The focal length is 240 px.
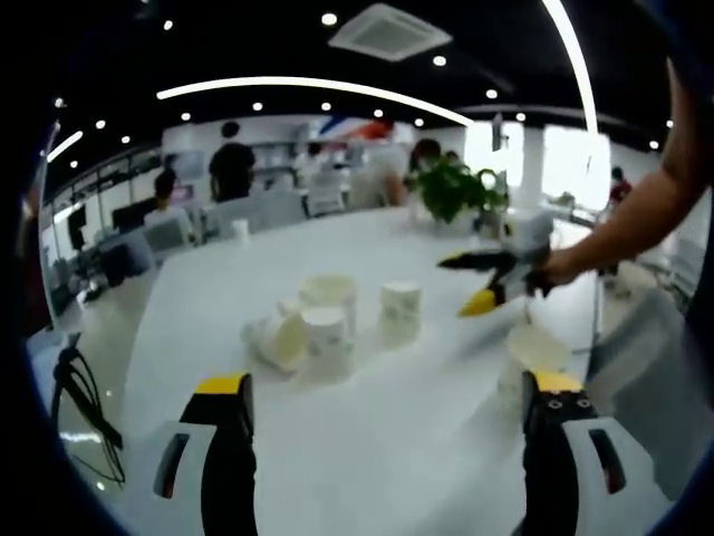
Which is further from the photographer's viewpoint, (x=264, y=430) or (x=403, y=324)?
(x=403, y=324)

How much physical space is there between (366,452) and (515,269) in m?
0.29

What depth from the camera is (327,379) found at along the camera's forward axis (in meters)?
0.27

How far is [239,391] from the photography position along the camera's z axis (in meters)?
0.08

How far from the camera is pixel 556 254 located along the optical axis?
0.30m

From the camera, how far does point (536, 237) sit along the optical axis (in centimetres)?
28.2

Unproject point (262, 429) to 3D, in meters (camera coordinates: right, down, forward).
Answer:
(-0.125, 0.168, 0.198)

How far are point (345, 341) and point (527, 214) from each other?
0.977ft

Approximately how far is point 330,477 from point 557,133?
20.428ft

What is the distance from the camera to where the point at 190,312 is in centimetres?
40.0

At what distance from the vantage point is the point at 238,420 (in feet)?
0.21

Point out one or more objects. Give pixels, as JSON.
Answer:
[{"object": "potted plant", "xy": [451, 190]}, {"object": "lone cup", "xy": [536, 352]}]

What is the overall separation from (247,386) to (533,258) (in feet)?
1.18

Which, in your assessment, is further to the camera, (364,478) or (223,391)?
(364,478)

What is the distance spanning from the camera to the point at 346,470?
0.540ft

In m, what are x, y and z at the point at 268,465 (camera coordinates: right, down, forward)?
(-0.107, 0.185, 0.159)

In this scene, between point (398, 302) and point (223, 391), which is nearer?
point (223, 391)

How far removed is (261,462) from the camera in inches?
6.30
